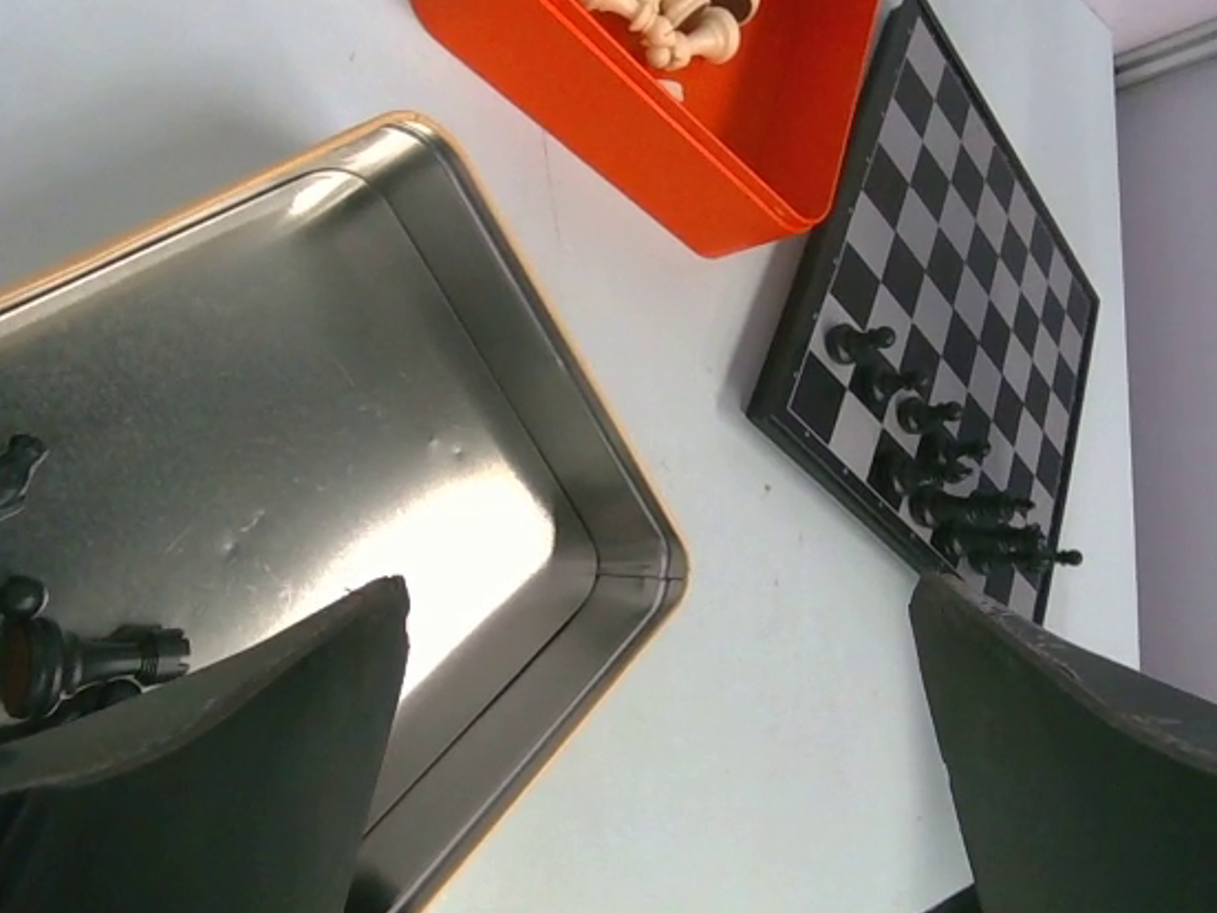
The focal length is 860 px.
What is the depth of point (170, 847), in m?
0.080
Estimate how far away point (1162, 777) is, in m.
0.072
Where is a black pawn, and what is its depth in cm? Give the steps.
Pixel: (849, 342)
Endpoints: (827, 344), (891, 344)
Span in pixels = 891 − 827 = 64 px
Physical span ≈ 3.1 cm
Depth = focal length × physical span ÷ span in pixels = 860 × 3.1 ÷ 64 = 41.7 cm
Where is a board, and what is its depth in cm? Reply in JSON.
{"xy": [942, 248], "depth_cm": 51.6}
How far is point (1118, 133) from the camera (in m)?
0.867
